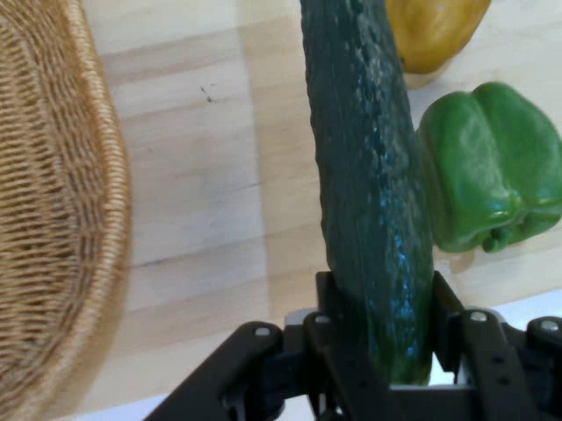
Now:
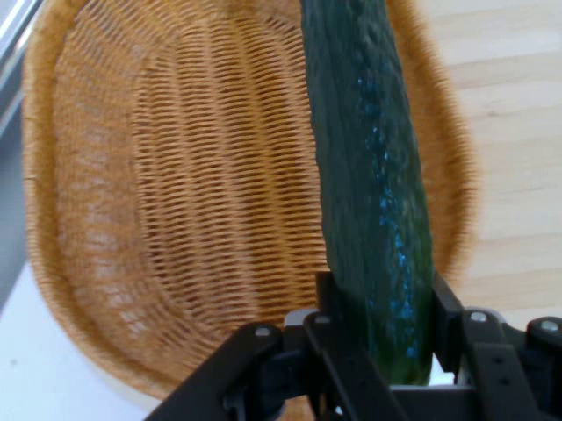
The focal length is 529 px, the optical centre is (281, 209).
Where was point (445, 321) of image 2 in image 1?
on the gripper
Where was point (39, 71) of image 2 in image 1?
out of view
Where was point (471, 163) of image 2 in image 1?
[114, 178]
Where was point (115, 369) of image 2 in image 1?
out of view
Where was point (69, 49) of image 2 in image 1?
out of view
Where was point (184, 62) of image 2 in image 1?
out of view
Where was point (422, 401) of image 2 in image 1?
on the gripper
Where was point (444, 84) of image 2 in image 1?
[87, 77]
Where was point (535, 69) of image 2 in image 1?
[255, 44]
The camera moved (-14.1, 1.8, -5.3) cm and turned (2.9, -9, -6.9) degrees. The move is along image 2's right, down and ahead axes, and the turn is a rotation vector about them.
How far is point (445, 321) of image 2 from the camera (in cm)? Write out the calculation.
Match in image 1: it moves with the camera, so can't triangulate
Estimated depth ≈ 14.4 cm
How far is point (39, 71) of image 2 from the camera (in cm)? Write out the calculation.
Match in image 1: out of view, so can't triangulate
Estimated depth ≈ 34.6 cm
